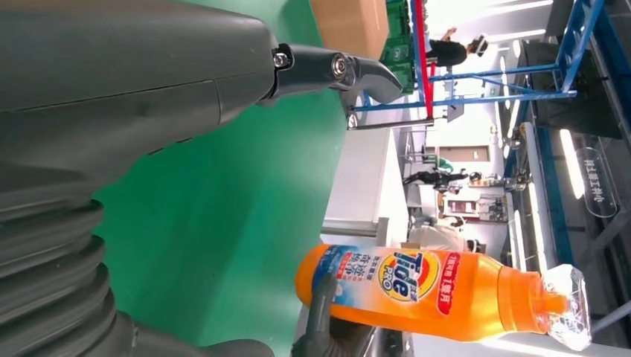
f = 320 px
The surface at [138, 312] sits 34.5 cm from the camera.
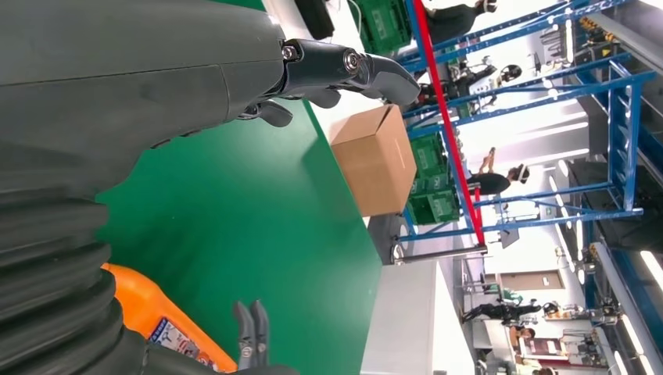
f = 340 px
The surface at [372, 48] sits 231.4 cm from the camera.
